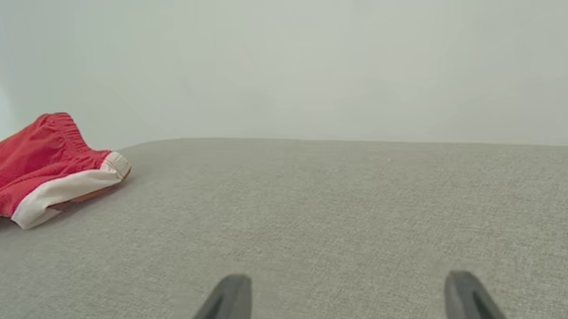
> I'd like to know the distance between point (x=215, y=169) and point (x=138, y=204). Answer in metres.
0.074 m
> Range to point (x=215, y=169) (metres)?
0.464 m
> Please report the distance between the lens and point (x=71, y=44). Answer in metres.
0.947 m
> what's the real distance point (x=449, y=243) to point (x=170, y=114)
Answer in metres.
0.685 m
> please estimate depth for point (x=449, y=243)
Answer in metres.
0.251 m
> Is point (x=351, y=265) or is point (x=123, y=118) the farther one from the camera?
point (x=123, y=118)
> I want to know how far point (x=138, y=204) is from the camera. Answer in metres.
0.429 m
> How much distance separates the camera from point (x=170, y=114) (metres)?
0.873 m
